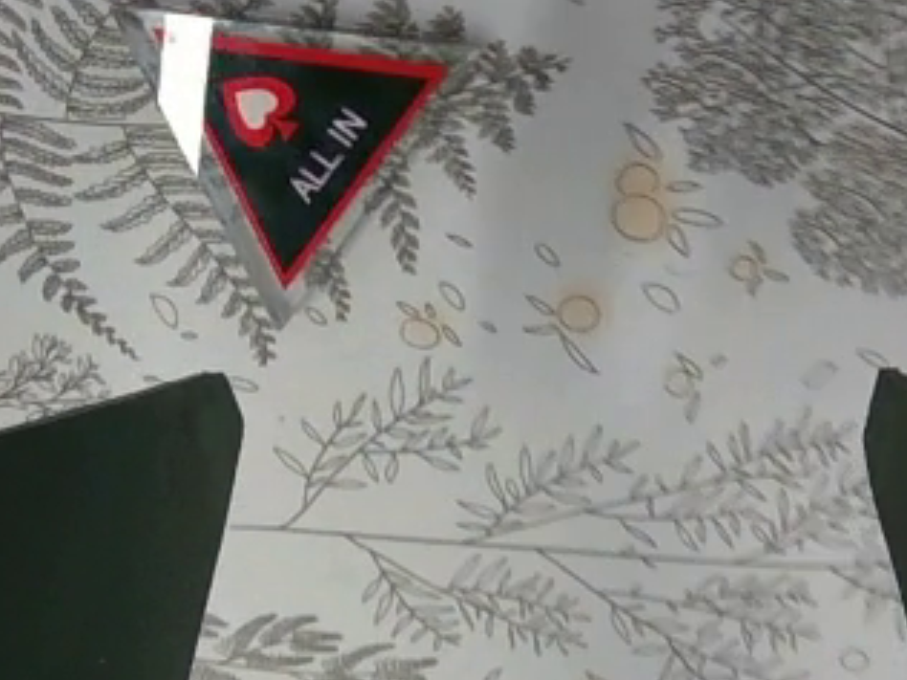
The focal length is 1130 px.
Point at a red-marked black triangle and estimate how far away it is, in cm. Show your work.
Pixel: (302, 121)
Edges: (299, 273), (330, 51)
Size in pixels = sqrt((330 - 299)**2 + (273 - 51)**2) = 224 px
Real size ~ 4.5 cm
Depth = focal length * real size / size in pixels = 1130 * 4.5 / 224 = 22.7 cm
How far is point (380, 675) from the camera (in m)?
0.262
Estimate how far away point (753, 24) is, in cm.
22.2
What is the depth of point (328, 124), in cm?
21.9
